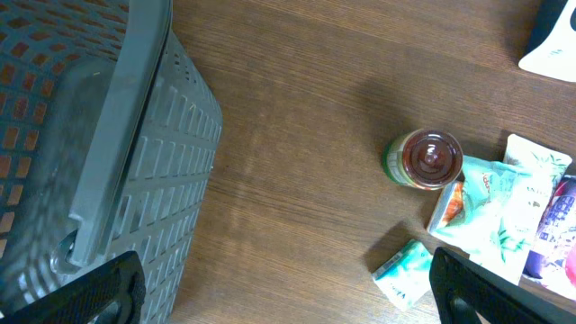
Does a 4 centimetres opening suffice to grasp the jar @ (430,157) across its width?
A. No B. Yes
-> A
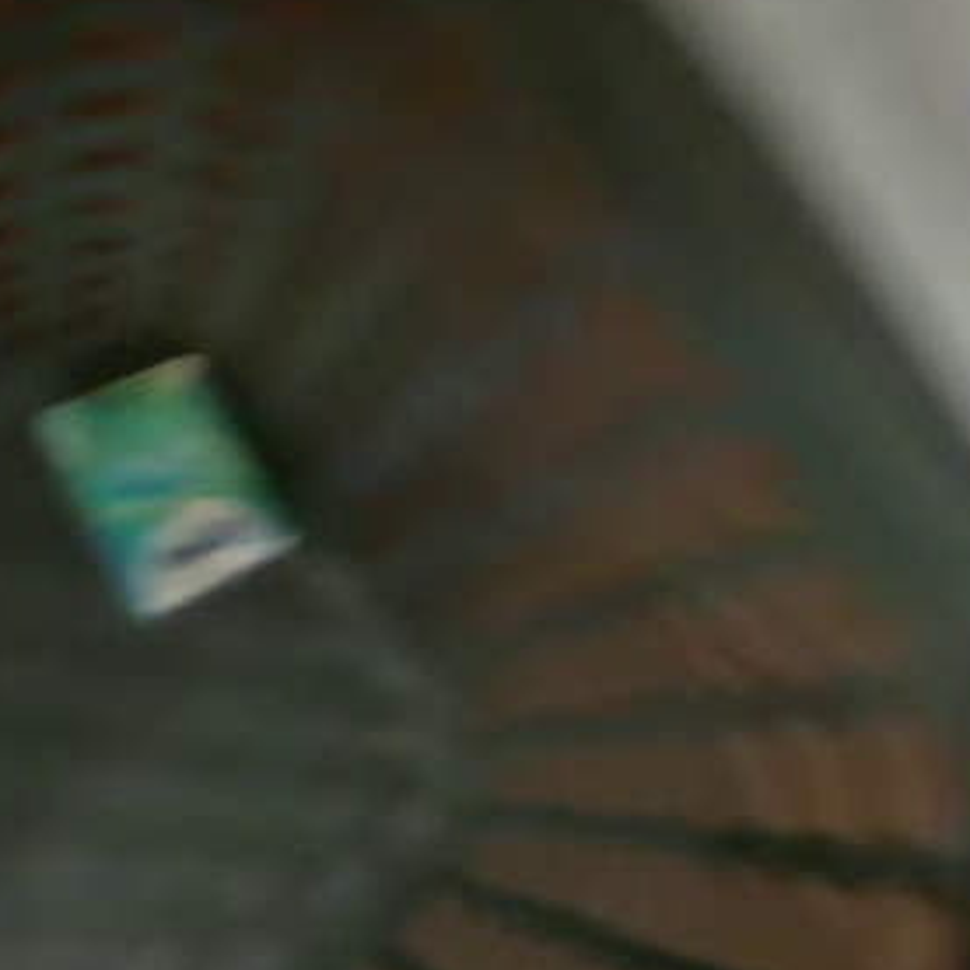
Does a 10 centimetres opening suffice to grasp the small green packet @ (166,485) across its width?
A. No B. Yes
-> B
